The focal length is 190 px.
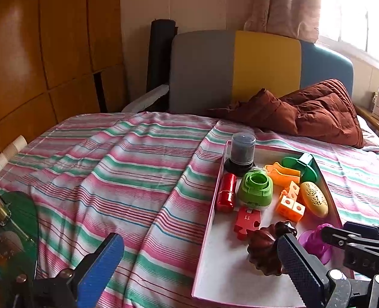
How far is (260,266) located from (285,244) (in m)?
0.085

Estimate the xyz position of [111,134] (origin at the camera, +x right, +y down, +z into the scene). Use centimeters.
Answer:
(-22.2, -6.1, 49.1)

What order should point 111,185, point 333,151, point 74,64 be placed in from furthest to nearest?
1. point 74,64
2. point 333,151
3. point 111,185

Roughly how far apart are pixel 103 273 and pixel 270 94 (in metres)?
0.510

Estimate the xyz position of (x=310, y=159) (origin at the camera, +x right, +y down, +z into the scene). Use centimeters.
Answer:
(23.3, 0.3, 30.2)

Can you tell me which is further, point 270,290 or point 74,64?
point 74,64

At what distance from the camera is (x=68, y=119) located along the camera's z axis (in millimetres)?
708

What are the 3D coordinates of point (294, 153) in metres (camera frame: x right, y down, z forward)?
(0.214, -0.007, 0.335)

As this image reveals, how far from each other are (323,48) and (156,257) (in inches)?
49.46

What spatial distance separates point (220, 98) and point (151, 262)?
3.152ft

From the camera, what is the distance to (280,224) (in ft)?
0.504

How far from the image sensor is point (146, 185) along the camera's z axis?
316 millimetres

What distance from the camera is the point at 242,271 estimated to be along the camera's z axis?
0.173 metres

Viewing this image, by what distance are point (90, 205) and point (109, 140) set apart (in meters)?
0.234

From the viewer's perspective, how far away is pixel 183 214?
0.842 feet

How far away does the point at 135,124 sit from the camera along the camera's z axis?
1.761ft

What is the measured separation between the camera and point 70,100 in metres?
0.889

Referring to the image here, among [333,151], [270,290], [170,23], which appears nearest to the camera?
[270,290]

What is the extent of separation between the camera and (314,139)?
45.1cm

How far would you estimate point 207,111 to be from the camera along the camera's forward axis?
1.979 ft

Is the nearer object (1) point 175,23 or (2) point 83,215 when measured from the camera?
(2) point 83,215

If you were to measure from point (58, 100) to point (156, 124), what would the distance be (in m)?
0.715

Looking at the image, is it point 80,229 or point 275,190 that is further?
point 275,190
